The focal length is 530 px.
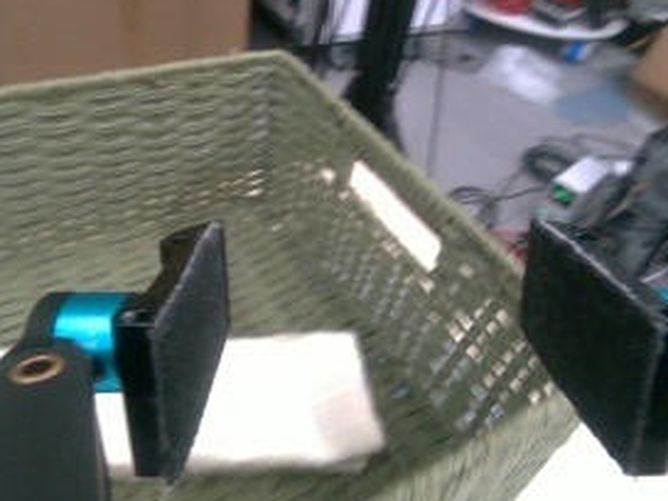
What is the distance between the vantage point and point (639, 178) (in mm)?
1315

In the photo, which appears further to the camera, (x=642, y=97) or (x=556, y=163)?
(x=642, y=97)

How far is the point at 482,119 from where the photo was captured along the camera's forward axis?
1975 millimetres

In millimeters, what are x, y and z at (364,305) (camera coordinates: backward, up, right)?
(-330, -34, 19)

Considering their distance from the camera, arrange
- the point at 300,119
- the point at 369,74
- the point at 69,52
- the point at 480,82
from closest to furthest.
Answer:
the point at 300,119, the point at 369,74, the point at 69,52, the point at 480,82

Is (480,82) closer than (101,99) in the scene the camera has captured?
No

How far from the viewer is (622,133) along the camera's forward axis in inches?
81.44

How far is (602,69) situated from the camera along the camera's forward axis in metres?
2.468

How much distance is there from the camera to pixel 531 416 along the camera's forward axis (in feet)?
0.569

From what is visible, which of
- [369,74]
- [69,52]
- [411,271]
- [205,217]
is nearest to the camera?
[411,271]

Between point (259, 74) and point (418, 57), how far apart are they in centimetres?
207.1

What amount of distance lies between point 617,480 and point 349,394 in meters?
0.173

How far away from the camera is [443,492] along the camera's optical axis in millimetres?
168

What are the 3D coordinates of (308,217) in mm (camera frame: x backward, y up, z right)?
(-356, 22, -17)

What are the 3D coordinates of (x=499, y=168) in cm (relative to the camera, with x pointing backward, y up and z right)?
(-177.1, 27.3, 54.7)

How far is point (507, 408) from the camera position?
0.239 meters

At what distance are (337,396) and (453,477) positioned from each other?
10.9 cm

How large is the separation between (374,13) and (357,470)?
104.2 centimetres

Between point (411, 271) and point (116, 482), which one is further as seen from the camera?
point (411, 271)

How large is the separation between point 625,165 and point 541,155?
0.920ft

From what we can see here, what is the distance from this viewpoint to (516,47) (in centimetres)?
246.1

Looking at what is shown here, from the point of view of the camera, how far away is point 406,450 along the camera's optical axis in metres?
0.276

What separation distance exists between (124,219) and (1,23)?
145.7 cm
